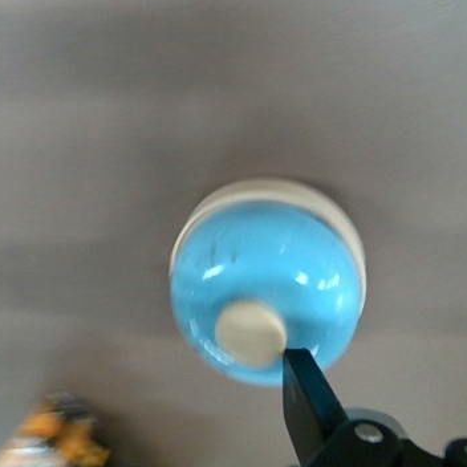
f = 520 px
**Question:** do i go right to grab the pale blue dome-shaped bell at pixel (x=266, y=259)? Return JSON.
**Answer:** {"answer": true}

